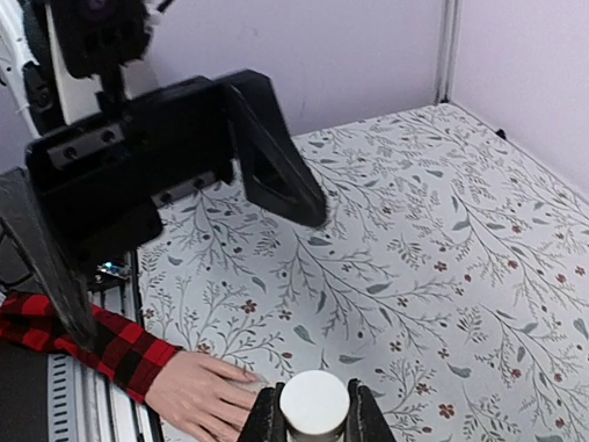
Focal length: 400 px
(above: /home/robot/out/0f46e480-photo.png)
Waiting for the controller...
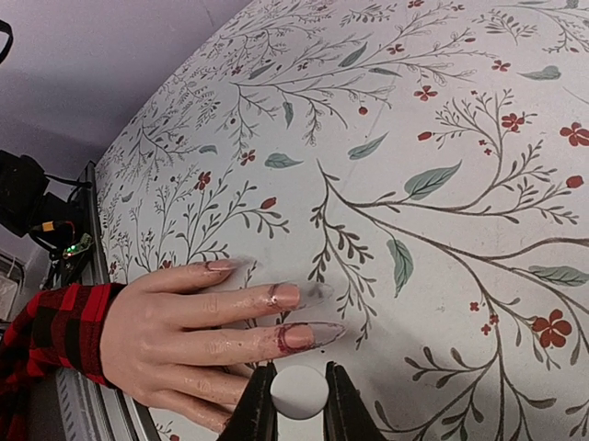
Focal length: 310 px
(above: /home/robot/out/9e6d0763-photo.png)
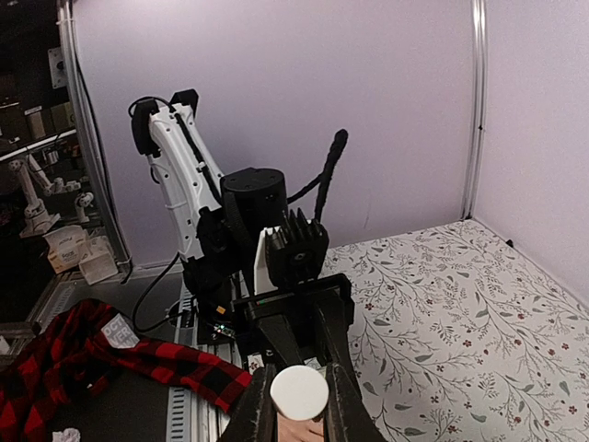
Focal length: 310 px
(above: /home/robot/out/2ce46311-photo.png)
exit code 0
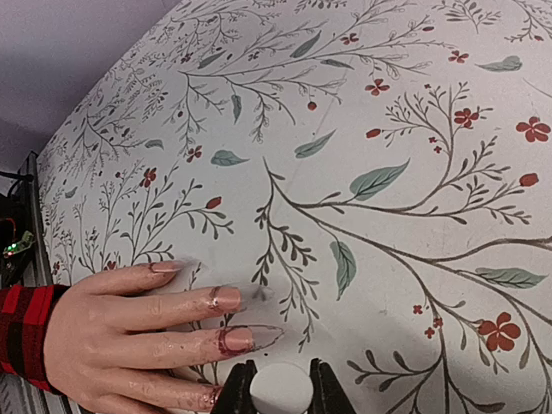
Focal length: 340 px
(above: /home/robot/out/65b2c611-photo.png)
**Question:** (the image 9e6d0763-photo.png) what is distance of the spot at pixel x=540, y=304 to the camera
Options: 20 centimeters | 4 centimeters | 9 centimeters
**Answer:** 9 centimeters

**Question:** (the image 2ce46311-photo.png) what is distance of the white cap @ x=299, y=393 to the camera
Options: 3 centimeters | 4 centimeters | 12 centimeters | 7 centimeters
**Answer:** 7 centimeters

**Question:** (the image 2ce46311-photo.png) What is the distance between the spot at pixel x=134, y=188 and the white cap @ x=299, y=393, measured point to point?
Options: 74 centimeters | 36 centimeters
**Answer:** 74 centimeters

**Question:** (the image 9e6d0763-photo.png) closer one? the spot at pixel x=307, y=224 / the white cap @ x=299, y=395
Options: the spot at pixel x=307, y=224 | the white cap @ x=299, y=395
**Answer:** the white cap @ x=299, y=395

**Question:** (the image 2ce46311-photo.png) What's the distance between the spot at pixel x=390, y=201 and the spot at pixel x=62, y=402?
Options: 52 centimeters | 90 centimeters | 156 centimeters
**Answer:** 90 centimeters

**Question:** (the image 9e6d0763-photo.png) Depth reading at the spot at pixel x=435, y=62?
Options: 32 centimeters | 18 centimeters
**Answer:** 18 centimeters

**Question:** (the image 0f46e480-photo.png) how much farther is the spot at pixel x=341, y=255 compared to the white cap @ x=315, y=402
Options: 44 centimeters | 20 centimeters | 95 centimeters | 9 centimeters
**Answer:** 44 centimeters

